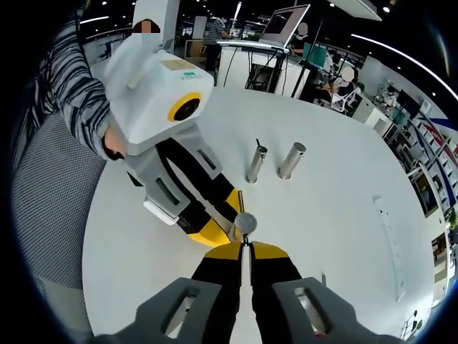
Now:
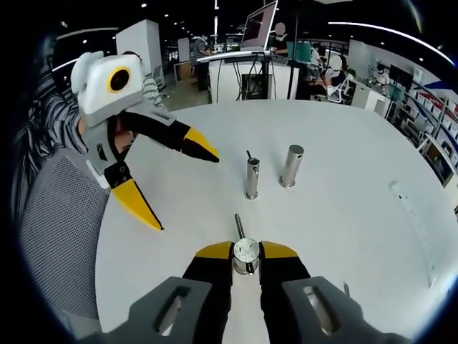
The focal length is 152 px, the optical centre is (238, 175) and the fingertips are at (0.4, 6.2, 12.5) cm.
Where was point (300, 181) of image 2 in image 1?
[296, 176]
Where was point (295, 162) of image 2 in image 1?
[296, 157]
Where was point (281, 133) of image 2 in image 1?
[286, 129]
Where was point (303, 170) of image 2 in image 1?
[300, 166]
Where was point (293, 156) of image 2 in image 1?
[296, 152]
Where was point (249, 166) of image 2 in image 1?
[257, 153]
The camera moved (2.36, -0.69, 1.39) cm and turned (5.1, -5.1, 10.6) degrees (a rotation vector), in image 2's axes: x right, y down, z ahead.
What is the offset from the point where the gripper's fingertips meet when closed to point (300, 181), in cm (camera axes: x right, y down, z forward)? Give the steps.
Same point in image 1: (296, 176)
Lens distortion: too large to triangulate
Depth by eye ≈ 22.7 cm
Right of the camera ≈ 10.0 cm
Down from the camera ≈ 1.0 cm
From the fingertips = (right, down, depth) − fingertips = (10.0, 1.0, 22.7) − (0.4, 6.2, 12.5) = (9.6, -5.2, 10.2) cm
Would closing now pinch that exact spot? no
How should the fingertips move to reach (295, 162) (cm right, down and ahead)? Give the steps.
Same point in image 1: (296, 157)
Lens distortion: too large to triangulate
Depth by eye ≈ 18.4 cm
Right of the camera ≈ 7.3 cm
Down from the camera ≈ -1.7 cm
From the fingertips = (right, down, depth) − fingertips = (7.3, -1.7, 18.4) − (0.4, 6.2, 12.5) = (6.9, -7.9, 5.9) cm
Would closing now pinch that exact spot? no
